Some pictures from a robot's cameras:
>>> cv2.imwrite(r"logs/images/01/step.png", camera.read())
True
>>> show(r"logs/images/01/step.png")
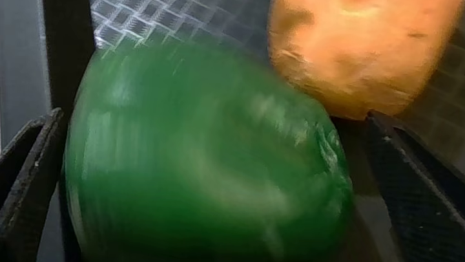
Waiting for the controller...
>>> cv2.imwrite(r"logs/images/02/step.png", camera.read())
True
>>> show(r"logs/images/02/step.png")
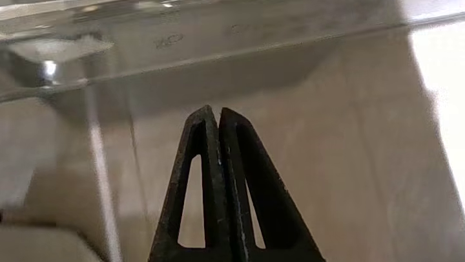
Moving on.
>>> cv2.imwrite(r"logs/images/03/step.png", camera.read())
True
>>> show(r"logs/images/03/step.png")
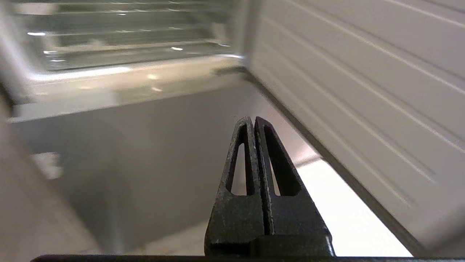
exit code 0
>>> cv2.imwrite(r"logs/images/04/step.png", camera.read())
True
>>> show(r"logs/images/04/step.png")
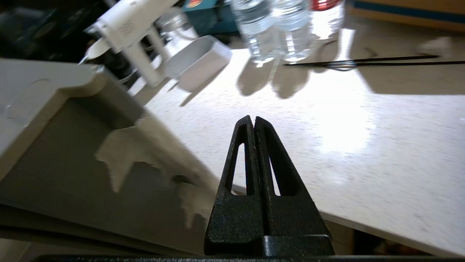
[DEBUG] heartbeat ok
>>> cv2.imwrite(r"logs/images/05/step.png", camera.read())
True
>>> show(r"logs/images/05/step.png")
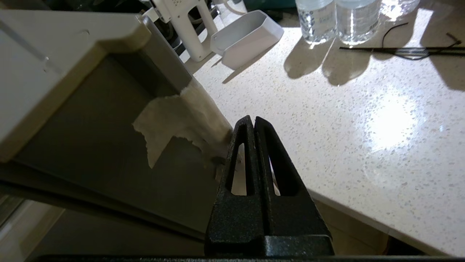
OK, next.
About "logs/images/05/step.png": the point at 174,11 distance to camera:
19.8 inches
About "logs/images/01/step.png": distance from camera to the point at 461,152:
6.9 inches
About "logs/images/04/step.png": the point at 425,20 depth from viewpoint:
15.4 inches
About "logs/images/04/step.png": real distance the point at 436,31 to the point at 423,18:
1.4 inches
